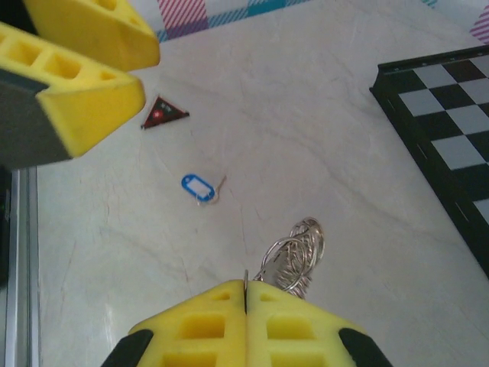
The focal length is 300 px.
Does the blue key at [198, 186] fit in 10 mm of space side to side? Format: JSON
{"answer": false}
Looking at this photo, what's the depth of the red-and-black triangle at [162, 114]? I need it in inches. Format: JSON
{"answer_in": 17.0}
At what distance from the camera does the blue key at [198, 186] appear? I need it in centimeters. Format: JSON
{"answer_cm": 36.7}
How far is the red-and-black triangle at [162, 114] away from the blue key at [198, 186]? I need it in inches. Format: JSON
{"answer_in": 5.3}
